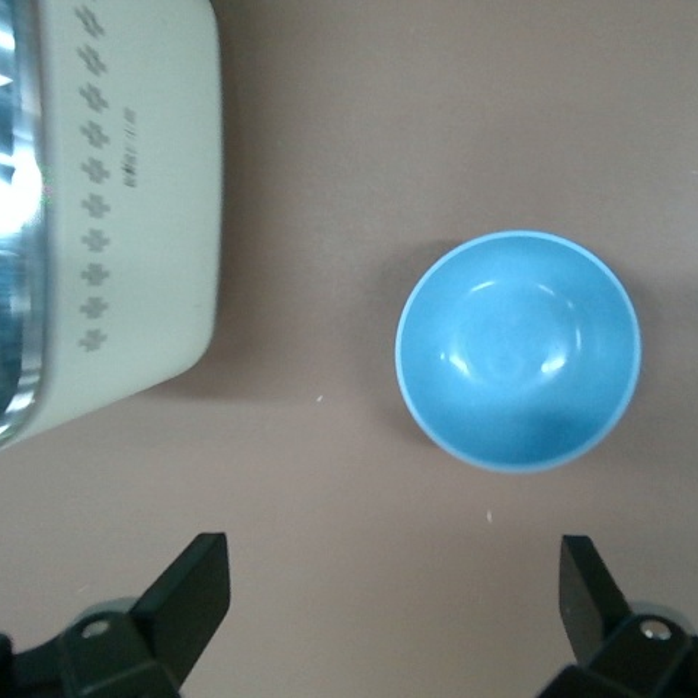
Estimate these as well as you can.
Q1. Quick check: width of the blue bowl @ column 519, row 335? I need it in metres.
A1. approx. 0.136 m

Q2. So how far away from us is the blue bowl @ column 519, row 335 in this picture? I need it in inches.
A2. approx. 13.6 in

